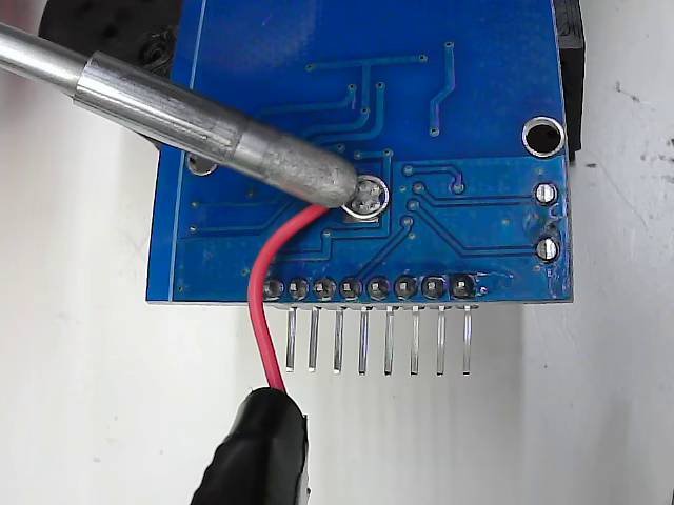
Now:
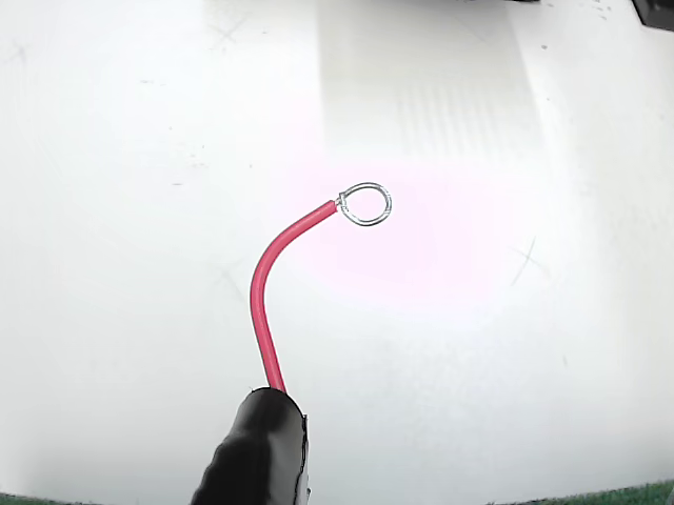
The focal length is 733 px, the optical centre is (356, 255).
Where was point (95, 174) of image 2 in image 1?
[28, 432]
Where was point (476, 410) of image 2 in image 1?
out of view
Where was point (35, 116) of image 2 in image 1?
out of view
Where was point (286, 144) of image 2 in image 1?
[200, 430]
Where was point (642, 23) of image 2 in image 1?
out of view
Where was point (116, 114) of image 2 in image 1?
[38, 357]
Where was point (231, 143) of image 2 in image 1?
[144, 420]
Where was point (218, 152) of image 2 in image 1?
[132, 429]
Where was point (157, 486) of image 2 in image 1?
out of view
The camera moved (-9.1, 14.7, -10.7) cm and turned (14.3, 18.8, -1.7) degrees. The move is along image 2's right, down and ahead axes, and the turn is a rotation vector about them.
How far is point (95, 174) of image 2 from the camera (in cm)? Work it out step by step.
Same point in image 1: (28, 432)
Lens distortion: too large to triangulate
Depth by eye ≈ 27.2 cm
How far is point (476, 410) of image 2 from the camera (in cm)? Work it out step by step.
Same point in image 1: out of view, so can't triangulate
Depth by eye ≈ 24.0 cm
